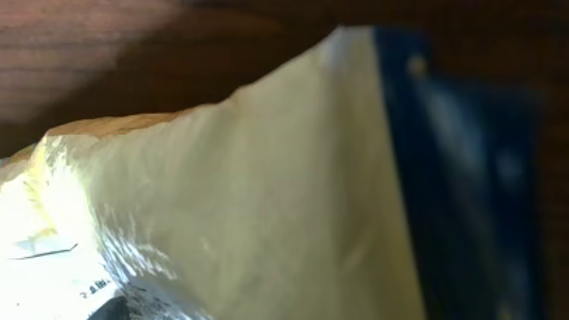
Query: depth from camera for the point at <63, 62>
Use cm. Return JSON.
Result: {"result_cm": 10.3}
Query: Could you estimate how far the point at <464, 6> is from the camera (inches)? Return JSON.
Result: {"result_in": 2.6}
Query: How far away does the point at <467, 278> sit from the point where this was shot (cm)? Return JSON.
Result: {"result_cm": 7.0}
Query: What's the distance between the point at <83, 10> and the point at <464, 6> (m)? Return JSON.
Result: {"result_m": 0.073}
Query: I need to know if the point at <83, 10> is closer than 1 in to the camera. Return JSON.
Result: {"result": false}
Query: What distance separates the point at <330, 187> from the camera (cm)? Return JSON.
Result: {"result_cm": 6.6}
